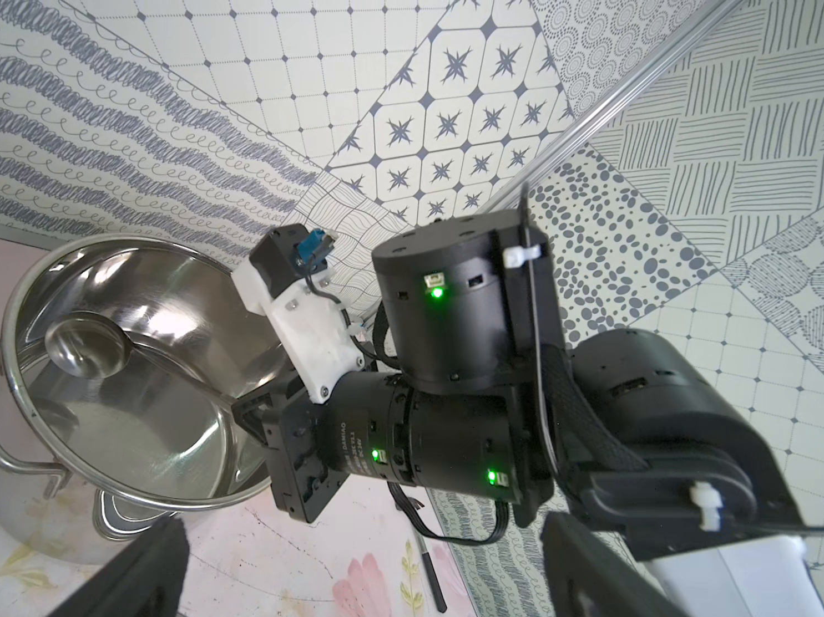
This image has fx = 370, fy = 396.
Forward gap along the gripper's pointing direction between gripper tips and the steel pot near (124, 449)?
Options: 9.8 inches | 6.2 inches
9.8 inches
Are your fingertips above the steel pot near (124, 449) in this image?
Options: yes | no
no
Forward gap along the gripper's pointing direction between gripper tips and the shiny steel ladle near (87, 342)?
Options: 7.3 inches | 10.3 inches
10.3 inches
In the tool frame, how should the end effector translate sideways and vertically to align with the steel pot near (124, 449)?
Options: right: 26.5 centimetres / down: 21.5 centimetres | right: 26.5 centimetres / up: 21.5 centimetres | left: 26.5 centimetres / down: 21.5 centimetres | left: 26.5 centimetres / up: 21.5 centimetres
left: 26.5 centimetres / down: 21.5 centimetres
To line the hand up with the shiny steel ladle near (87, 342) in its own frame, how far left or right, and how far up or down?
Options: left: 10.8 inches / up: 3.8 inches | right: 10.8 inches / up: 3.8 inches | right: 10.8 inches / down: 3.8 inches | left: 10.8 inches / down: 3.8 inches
left: 10.8 inches / down: 3.8 inches
